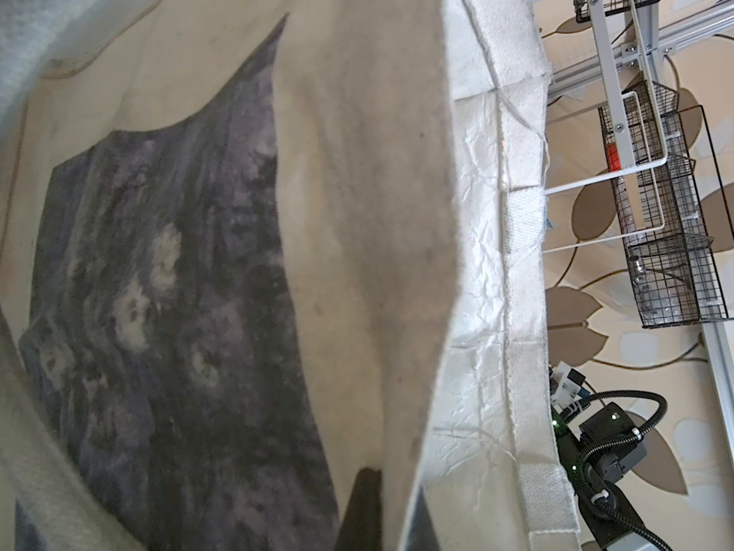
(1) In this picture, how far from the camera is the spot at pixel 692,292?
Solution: 64.8 centimetres
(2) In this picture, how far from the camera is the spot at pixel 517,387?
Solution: 25.4 centimetres
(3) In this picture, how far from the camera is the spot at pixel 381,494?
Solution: 8.2 centimetres
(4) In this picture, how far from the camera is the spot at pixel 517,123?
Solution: 23.2 centimetres
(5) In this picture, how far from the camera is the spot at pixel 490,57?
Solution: 20.5 centimetres
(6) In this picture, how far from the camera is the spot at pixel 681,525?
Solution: 66.8 centimetres
